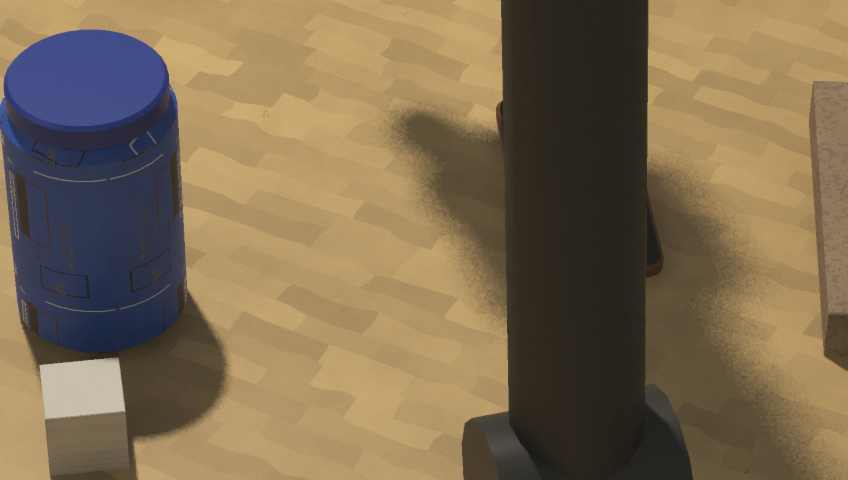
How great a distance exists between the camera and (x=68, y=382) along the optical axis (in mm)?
1601

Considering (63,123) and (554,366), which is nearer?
(554,366)

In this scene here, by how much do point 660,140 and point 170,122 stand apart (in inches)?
12.56

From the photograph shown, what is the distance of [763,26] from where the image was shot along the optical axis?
1.883 m

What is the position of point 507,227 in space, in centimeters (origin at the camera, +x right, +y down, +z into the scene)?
(3.4, -0.5, 136.0)

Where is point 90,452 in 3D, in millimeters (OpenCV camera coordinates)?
(-161, 103, 1600)

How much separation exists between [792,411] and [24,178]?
0.395 meters

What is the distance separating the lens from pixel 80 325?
5.425ft

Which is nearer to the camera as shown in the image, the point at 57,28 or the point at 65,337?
the point at 65,337

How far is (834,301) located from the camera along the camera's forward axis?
166.3 centimetres

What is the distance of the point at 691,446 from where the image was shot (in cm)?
162.6

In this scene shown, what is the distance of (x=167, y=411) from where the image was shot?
5.386 feet

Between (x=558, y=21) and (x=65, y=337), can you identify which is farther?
(x=65, y=337)

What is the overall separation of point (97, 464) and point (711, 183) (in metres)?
0.382

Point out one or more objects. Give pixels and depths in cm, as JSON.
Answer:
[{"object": "jar", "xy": [94, 190], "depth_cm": 159.5}]

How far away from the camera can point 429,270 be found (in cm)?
172.3

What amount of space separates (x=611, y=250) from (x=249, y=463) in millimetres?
332

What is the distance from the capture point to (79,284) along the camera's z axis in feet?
5.365
